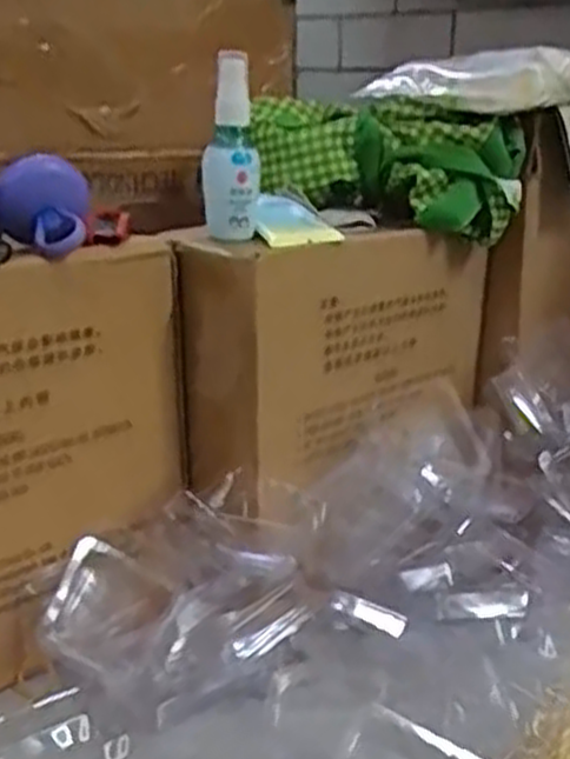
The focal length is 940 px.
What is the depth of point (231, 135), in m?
0.624
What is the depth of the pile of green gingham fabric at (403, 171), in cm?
75.3
